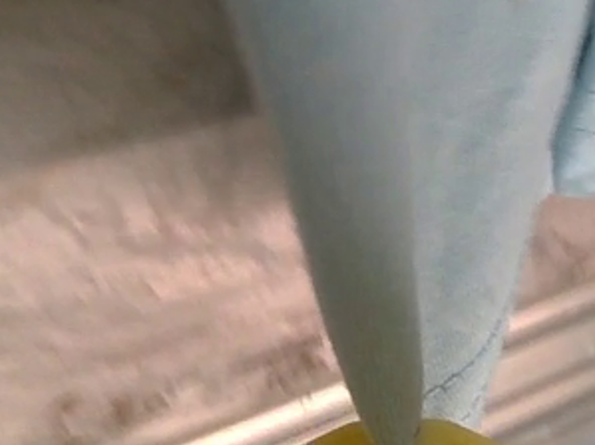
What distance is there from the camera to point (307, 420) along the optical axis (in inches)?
7.19

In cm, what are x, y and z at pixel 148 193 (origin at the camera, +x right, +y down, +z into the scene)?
(-2.2, -0.4, 11.9)

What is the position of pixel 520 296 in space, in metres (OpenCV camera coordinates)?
(0.053, 0.018, 0.182)

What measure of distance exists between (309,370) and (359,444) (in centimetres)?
8.5

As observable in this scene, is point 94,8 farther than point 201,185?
No

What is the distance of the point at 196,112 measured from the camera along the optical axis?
0.365 ft

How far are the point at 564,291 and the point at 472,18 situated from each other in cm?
10.9

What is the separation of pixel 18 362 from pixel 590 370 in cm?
16.6

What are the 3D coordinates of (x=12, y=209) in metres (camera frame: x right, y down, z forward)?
(-0.039, -0.002, 0.112)

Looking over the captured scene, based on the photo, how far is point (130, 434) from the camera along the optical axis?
159mm

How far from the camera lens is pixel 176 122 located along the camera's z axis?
111 millimetres

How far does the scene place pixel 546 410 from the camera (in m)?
0.236

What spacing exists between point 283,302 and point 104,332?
0.033 m

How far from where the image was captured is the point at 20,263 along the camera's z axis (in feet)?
0.389

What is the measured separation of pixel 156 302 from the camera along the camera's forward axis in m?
0.136

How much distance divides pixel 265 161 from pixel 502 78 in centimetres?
3.9

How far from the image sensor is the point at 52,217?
0.377 feet

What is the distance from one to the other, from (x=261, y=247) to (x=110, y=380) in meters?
0.037

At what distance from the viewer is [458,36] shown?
10.1 centimetres
